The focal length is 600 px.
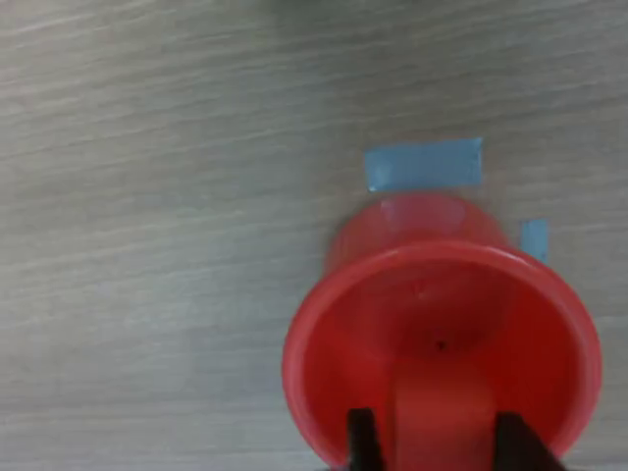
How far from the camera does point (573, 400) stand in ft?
0.617

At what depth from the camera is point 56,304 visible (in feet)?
0.887

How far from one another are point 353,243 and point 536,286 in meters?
0.066

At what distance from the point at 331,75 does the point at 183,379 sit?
15.4cm

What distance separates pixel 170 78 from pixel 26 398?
17.4cm

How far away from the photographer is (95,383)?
28.5 cm

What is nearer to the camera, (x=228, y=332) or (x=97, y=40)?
(x=97, y=40)

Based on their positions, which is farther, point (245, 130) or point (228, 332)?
point (228, 332)

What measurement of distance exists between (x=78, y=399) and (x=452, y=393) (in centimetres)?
20.3

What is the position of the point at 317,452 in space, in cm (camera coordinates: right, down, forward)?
(0.1, 7.3, 20.5)

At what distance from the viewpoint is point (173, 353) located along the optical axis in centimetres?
27.5

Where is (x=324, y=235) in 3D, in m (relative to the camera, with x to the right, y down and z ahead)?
(0.005, -0.001, 0.247)

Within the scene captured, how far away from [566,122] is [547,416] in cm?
10.5

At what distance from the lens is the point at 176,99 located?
0.758 ft

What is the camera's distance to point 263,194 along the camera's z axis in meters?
0.243

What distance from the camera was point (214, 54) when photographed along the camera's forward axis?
22.3 cm

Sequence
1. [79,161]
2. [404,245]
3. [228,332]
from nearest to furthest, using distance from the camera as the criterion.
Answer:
[404,245]
[79,161]
[228,332]

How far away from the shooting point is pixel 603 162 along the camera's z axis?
228 mm

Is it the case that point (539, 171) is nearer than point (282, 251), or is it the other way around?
point (539, 171)

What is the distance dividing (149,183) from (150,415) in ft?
0.383

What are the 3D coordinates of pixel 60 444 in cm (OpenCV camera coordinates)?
(-12.5, 10.3, 30.1)

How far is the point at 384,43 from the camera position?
218 millimetres

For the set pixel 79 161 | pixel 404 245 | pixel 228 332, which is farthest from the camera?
pixel 228 332
